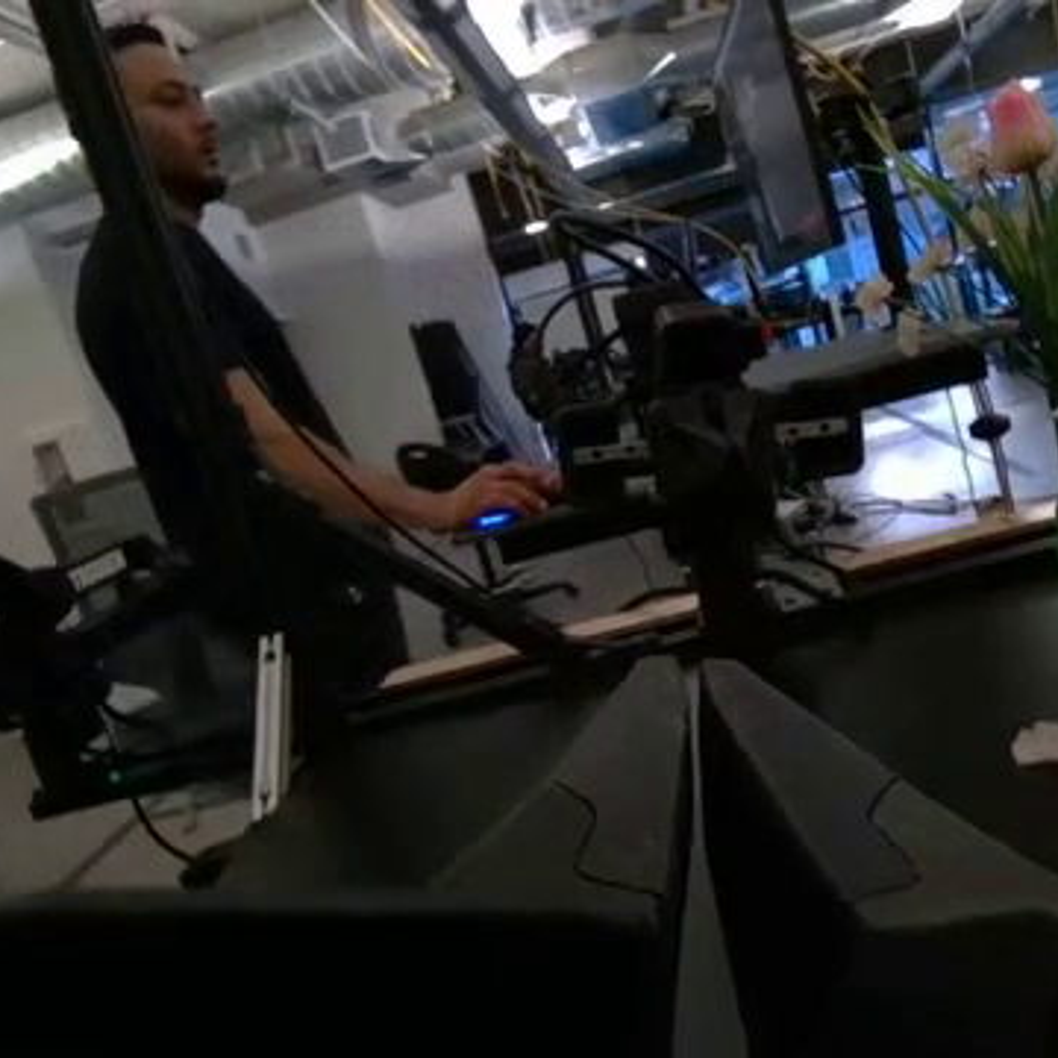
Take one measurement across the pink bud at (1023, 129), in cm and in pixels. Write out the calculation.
Physical size ≈ 4.6 cm
Edge pixels: (1021, 86), (1026, 171)
Size in the image = √((1026 - 1021)² + (171 - 86)²) = 85 px
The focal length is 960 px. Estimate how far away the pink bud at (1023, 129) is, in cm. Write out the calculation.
Depth = focal length × physical size / size in the image = 960 × 4.6 / 85 = 52.0 cm
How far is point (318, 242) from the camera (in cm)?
556.6
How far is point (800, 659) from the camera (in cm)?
70.1
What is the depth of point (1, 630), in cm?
80.2
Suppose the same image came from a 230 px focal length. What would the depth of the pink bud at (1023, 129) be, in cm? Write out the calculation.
Depth = focal length × physical size / size in the image = 230 × 4.6 / 85 = 12.4 cm
